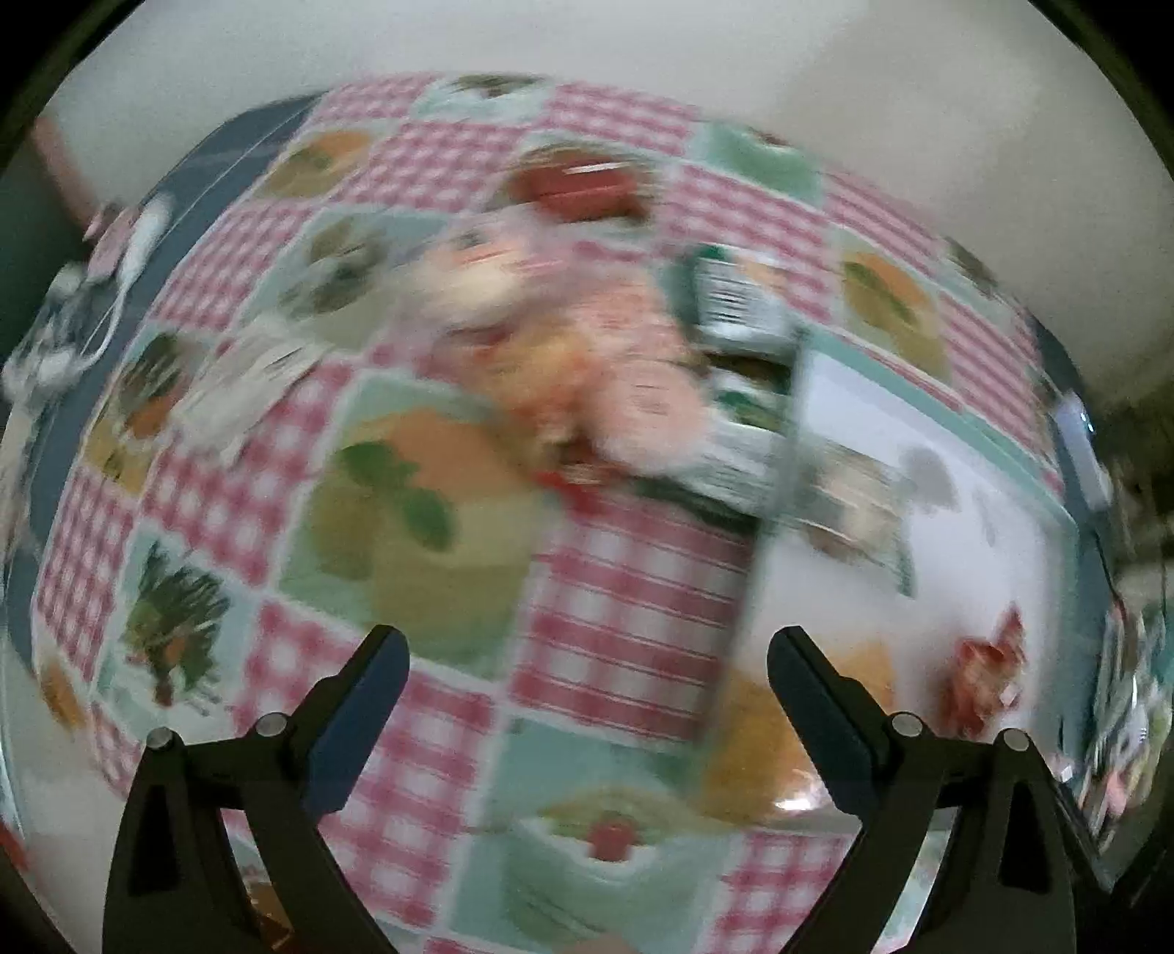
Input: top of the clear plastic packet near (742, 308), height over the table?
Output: 28mm
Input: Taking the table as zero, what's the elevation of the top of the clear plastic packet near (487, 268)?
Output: 43mm
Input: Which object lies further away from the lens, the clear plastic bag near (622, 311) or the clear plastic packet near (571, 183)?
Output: The clear plastic packet
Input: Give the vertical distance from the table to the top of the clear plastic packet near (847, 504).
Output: 23mm
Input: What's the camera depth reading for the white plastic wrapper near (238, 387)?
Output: 182mm
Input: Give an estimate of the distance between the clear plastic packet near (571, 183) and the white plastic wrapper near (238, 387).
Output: 226mm
